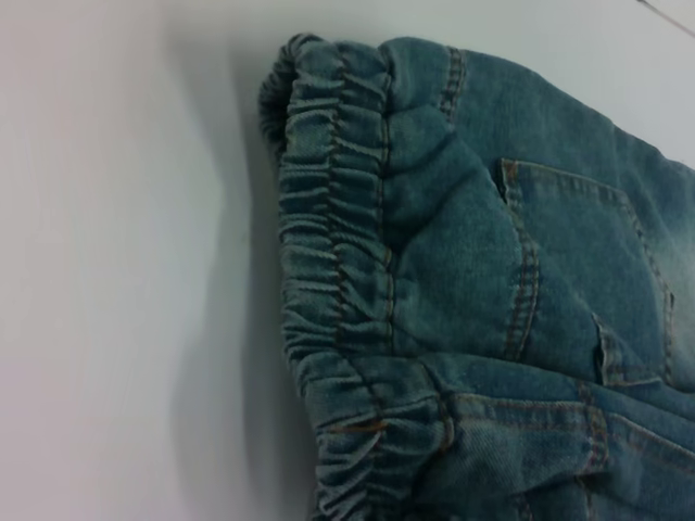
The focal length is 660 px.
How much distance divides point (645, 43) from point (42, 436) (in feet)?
1.483

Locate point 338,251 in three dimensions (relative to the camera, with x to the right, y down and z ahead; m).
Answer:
(-0.001, -0.004, 0.215)

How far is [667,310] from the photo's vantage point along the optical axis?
34.2cm

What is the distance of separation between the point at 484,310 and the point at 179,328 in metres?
0.108

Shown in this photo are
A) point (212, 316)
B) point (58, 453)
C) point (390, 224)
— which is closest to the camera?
point (58, 453)

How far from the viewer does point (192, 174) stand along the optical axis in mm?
208

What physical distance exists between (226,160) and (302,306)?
0.055 meters

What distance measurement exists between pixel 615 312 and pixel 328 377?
17.2 cm

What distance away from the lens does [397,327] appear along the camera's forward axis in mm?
218

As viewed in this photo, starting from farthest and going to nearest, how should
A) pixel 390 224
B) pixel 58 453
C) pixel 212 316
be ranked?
pixel 390 224 > pixel 212 316 > pixel 58 453

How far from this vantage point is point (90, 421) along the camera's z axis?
6.64 inches

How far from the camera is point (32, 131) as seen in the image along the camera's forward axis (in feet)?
0.593

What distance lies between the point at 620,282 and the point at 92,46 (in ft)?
0.821

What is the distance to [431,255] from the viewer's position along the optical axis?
22.8 cm

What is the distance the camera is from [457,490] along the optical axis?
20.6 centimetres

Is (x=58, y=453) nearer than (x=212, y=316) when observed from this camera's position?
Yes

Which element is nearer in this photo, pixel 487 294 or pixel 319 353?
pixel 319 353

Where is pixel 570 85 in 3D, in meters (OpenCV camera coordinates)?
(0.130, -0.101, 0.375)

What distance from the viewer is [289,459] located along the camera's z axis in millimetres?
200

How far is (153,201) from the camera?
0.646 ft

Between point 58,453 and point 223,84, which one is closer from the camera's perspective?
point 58,453

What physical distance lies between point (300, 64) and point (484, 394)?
0.408 ft

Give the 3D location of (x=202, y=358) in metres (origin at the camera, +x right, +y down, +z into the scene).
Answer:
(-0.040, 0.028, 0.192)
